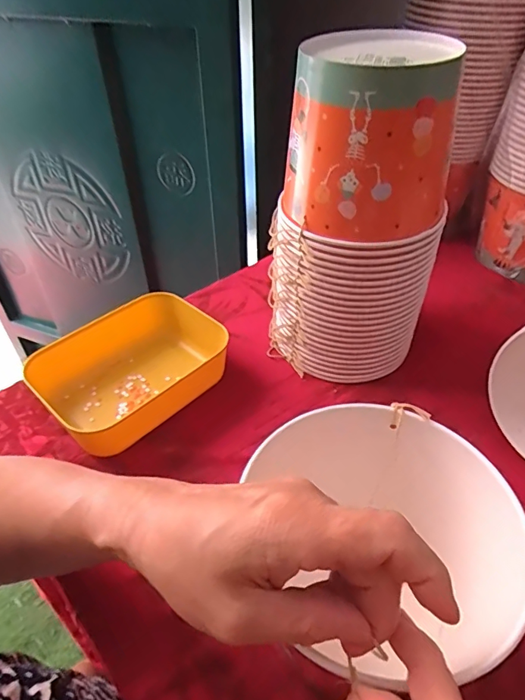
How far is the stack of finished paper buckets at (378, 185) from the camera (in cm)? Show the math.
Opposite edges: (388, 29), (332, 383)
True size ≈ 35.8 cm
Size in pixels = √((388 - 332)² + (383 - 29)²) = 358 px
Focal length ≈ 450 px
Distance = focal length · true size / size in pixels = 450 · 35.8 / 358 = 45.0 cm
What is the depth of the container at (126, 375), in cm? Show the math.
Opposite edges: (56, 419), (203, 312)
True size ≈ 19.5 cm
Size in pixels = √((203 - 56)² + (419 - 312)²) = 182 px
Distance = focal length · true size / size in pixels = 450 · 19.5 / 182 = 48.2 cm
